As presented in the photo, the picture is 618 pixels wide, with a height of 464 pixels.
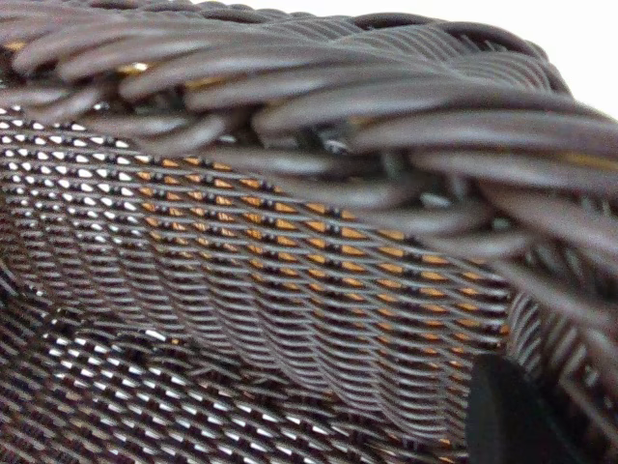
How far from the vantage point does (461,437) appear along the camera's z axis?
8.19 inches

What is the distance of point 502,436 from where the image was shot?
9.2 cm

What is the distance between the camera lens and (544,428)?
0.09 metres

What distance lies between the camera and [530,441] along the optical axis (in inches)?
3.54
